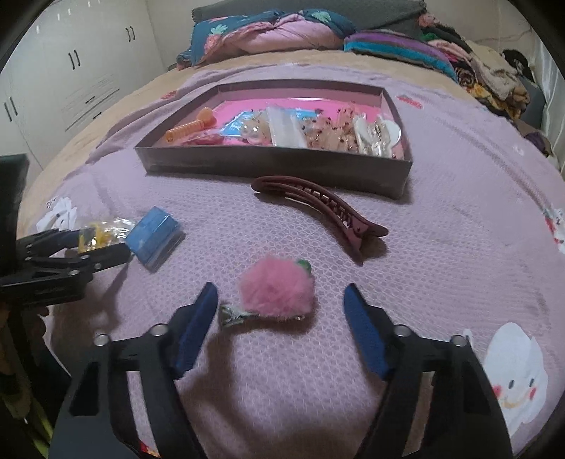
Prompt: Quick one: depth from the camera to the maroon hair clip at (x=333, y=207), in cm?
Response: 14.3 centimetres

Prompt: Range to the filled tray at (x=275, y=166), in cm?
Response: 18.1 centimetres

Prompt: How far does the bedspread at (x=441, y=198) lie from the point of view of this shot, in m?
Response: 0.159 metres

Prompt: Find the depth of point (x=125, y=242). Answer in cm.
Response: 14.4 centimetres

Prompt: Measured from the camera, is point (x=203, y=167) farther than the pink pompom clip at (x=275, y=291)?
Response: yes

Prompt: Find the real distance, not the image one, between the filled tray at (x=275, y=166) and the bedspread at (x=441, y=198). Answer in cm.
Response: 15.7 centimetres

